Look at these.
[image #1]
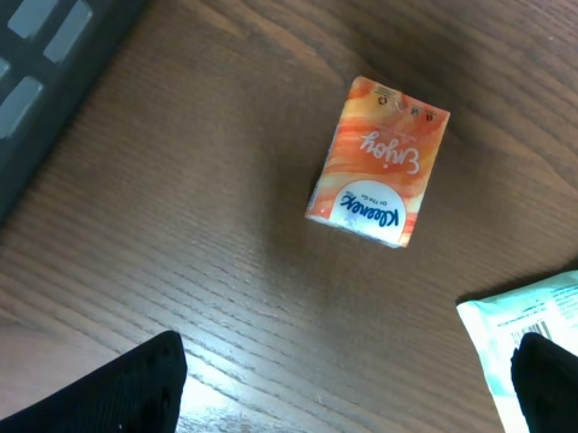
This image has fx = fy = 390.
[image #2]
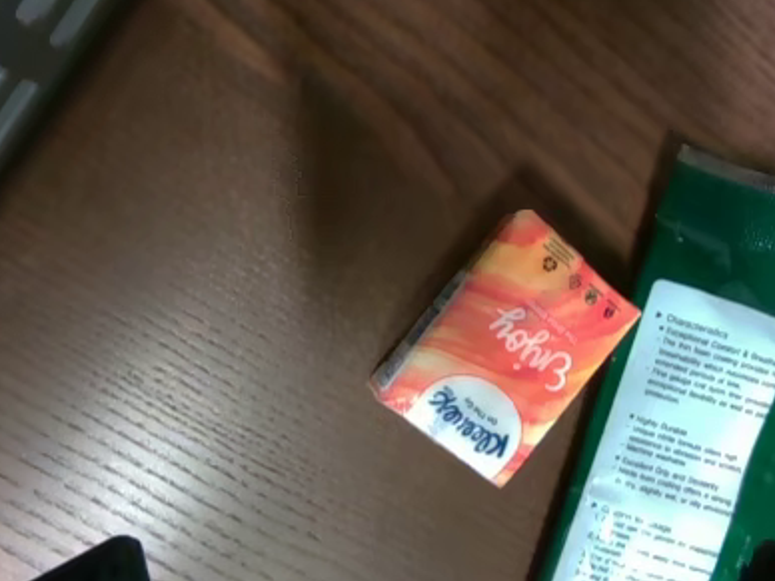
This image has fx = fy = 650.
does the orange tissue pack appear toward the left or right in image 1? right
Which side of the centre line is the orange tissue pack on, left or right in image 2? right
